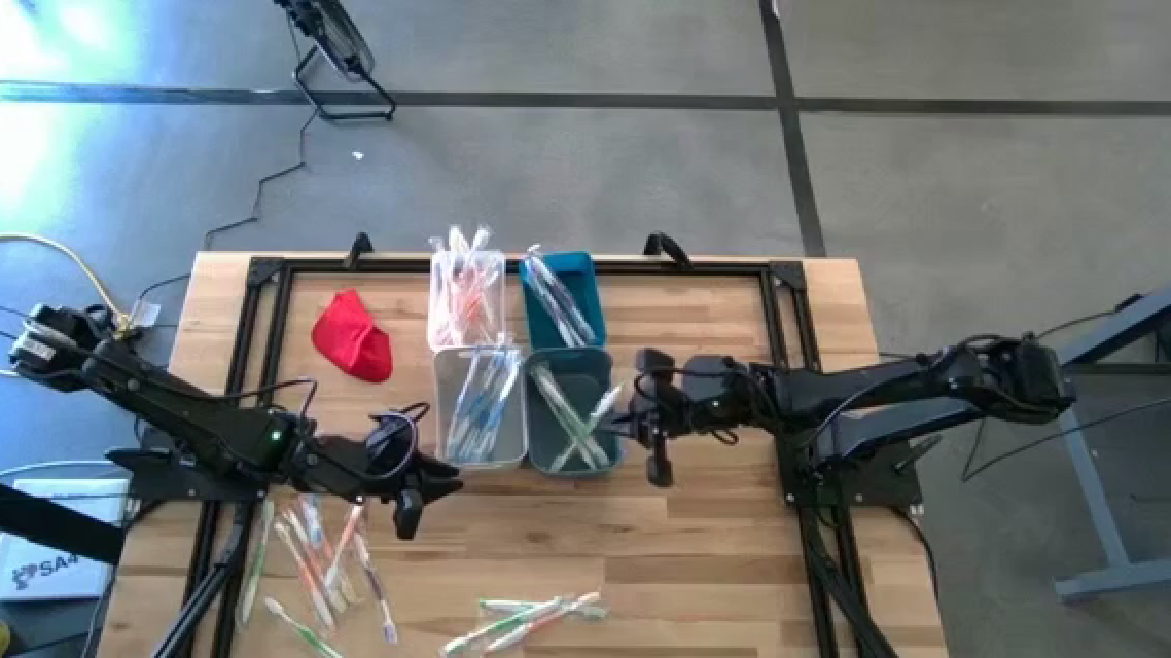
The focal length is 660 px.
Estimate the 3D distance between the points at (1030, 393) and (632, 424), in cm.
43.3
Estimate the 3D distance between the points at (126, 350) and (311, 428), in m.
0.21
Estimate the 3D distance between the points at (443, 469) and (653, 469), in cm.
27.4
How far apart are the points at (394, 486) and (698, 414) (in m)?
0.40
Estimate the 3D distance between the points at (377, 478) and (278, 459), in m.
0.12
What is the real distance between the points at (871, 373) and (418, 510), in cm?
54.4
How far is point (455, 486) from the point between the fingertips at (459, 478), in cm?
2.1
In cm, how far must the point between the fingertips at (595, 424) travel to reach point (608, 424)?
2.4
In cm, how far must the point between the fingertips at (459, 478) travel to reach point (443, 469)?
2.5
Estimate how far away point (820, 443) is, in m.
0.92
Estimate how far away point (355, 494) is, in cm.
80.4
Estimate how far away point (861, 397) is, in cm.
74.9
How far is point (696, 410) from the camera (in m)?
0.84
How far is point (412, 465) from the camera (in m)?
0.86
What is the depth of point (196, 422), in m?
0.72
